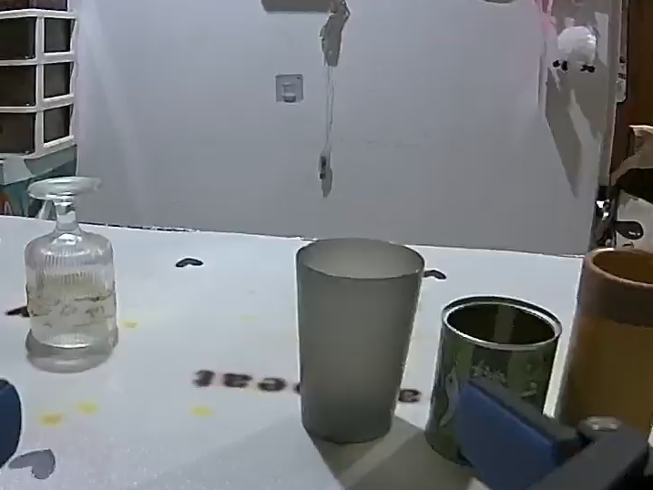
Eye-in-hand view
Q: A curtain drawn across the picture starting from the left side would cover which first, the metal cup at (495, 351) or the grey tumbler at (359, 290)?
A: The grey tumbler
Q: If a divider were set up midway between the grey tumbler and the metal cup, which compartment would the metal cup end up in, from the camera's view: right or left?
A: Right
